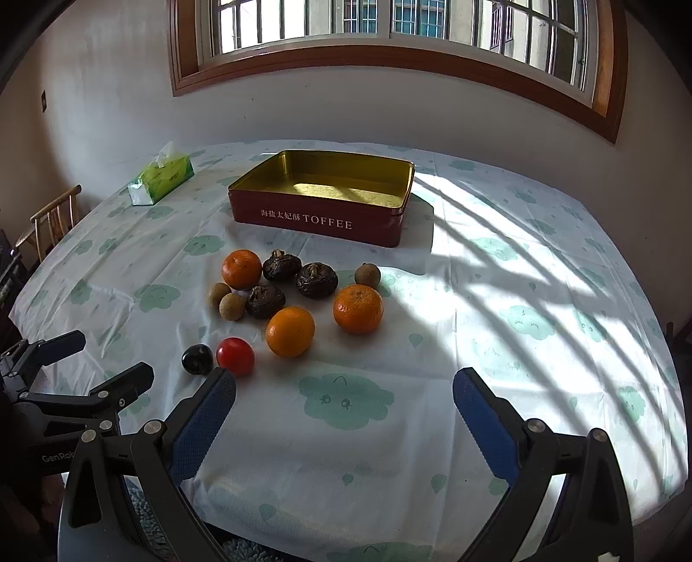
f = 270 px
[request] Where is the brown wrinkled fruit near x=368, y=274 relative to the red cherry tomato near x=234, y=354 in the image, left or right?
[A] right [B] left
[reply] [A] right
[request] Compared to the small orange near x=359, y=307, does the red cherry tomato near x=234, y=354 lie to the left or the right in this wrist-camera image?
[A] right [B] left
[reply] [B] left
[request] With fingers that open to 2 centimeters, is the small orange near x=359, y=307 too wide for the gripper to close around it?
[A] No [B] Yes
[reply] [B] Yes
